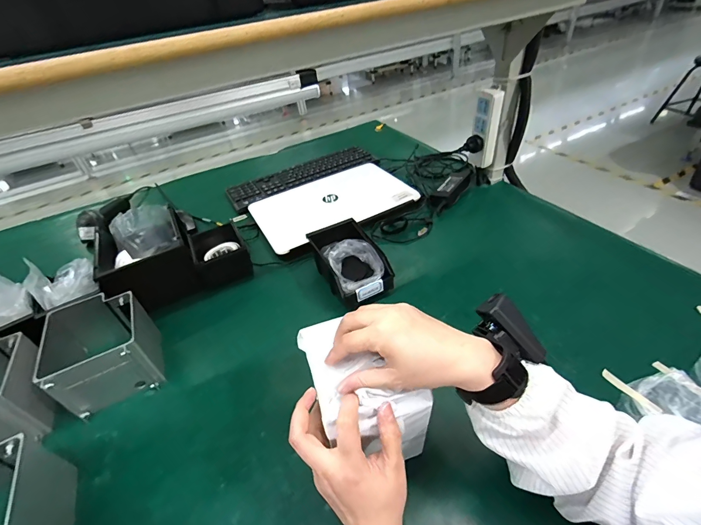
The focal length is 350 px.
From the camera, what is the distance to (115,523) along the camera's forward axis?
42.4 cm

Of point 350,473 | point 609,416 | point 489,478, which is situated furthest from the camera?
point 489,478

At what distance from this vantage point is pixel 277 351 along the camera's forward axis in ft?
1.881

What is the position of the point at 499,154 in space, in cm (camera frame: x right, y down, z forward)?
(35.2, -25.5, 83.0)

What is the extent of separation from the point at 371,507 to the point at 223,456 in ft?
0.838

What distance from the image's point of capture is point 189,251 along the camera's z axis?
2.290 ft

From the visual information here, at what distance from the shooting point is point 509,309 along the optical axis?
1.107ft

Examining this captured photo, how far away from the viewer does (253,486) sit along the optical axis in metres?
0.437

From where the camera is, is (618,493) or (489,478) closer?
(618,493)

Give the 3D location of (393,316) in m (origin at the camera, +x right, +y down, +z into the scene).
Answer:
(0.039, 0.048, 0.316)

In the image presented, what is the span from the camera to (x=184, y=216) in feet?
2.915

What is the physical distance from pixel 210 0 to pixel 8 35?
194 millimetres

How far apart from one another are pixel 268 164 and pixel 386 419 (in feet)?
3.452

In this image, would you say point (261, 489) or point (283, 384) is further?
point (283, 384)

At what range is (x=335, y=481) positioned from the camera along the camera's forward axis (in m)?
0.304

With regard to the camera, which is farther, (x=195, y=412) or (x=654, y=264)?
(x=654, y=264)

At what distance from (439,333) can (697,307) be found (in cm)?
53.8

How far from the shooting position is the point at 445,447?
0.444 meters

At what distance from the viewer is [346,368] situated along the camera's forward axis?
357 millimetres

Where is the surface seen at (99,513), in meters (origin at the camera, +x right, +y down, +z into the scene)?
(-0.310, 0.311, 0.433)

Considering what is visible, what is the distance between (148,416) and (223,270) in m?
0.287

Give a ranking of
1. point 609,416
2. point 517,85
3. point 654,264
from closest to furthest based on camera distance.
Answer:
1. point 609,416
2. point 654,264
3. point 517,85

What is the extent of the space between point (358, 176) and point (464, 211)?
297 mm
